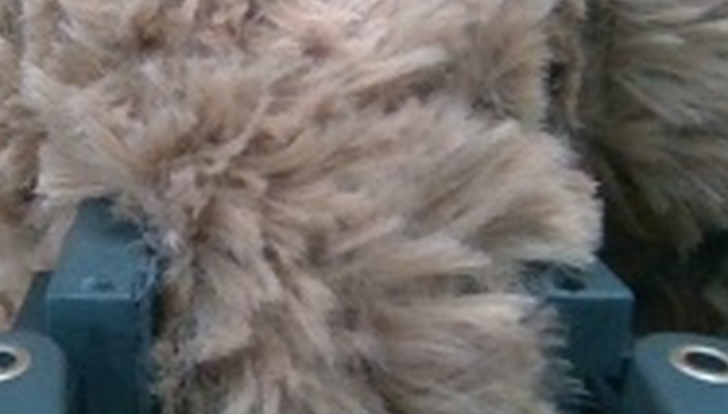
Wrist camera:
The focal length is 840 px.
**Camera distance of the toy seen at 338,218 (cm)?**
From the viewpoint of this photo, the toy seen at 338,218 is 7.7 cm away.

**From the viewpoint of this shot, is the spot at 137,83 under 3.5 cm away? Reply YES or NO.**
NO.

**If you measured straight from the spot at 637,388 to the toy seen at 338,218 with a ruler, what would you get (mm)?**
The distance separating the spot at 637,388 and the toy seen at 338,218 is roughly 28 mm.

